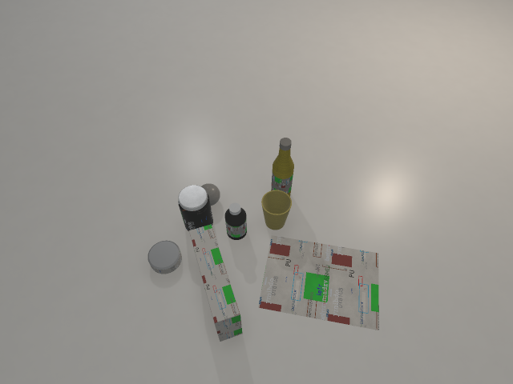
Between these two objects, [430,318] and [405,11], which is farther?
[405,11]

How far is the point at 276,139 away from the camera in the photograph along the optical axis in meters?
1.250

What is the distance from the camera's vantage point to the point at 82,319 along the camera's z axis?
886 mm

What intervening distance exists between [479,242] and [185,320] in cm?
82.7

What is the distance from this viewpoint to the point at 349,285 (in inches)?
36.97

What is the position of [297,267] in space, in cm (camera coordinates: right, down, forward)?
(11.0, 20.3, 96.8)

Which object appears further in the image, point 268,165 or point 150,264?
point 268,165

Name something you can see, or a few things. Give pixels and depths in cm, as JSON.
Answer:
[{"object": "cup", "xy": [276, 206], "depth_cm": 104.4}, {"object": "bottle", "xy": [283, 168], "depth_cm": 97.2}]

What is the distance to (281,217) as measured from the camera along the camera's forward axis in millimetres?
966

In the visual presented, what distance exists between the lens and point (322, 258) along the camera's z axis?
985 mm

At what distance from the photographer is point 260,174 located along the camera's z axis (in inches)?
45.55

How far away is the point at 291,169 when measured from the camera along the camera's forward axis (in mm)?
983

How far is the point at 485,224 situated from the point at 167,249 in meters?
0.907

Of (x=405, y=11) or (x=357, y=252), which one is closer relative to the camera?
(x=357, y=252)

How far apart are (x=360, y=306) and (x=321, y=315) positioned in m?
0.104

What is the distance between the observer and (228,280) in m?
0.791

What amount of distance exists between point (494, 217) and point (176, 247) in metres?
0.922

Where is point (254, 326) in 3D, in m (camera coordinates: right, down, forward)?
(-0.005, 0.326, 0.878)
